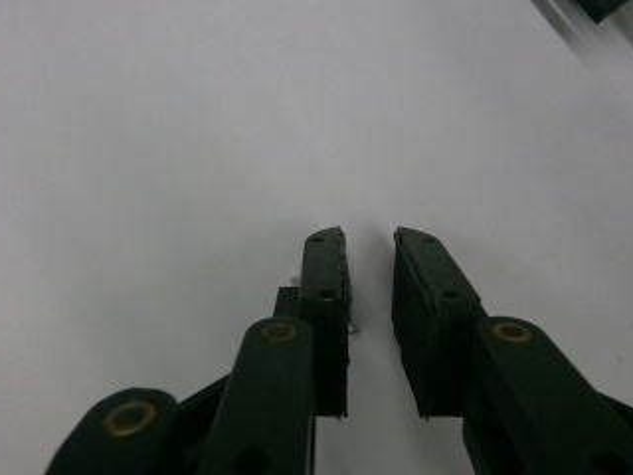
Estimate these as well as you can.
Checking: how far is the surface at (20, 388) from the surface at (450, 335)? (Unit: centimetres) Approx. 11.4 centimetres
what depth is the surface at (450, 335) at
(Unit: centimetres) Approx. 7.1 centimetres
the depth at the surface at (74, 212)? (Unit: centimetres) Approx. 12.3 centimetres
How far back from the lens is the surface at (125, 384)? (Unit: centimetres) Approx. 11.5 centimetres
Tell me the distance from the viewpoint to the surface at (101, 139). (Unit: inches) Approx. 5.0 inches
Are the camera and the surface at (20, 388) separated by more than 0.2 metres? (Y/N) N
